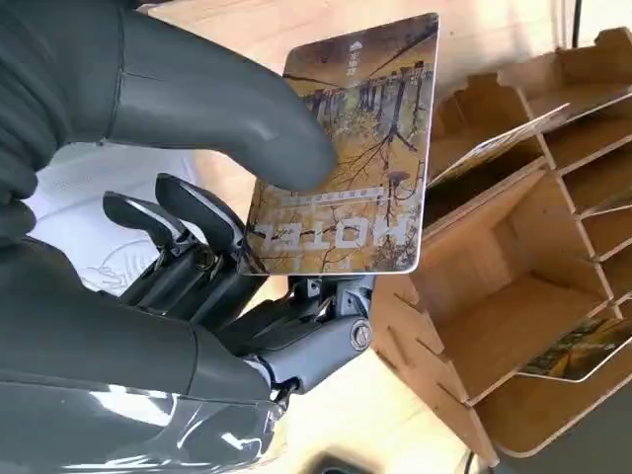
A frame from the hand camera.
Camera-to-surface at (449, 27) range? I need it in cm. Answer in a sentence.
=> The surface at (449, 27) has a depth from the camera of 28.7 centimeters.
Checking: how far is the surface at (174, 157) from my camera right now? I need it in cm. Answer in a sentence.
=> Measured from the camera, the surface at (174, 157) is 23.4 centimeters away.
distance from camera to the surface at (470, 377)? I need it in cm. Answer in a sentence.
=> Measured from the camera, the surface at (470, 377) is 21.1 centimeters away.
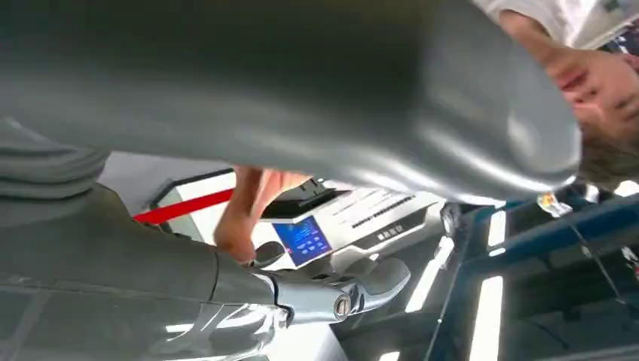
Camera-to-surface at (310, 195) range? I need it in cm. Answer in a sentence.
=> The surface at (310, 195) has a depth from the camera of 136.2 centimeters.
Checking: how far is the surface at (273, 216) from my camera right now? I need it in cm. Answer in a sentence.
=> Measured from the camera, the surface at (273, 216) is 128.0 centimeters away.
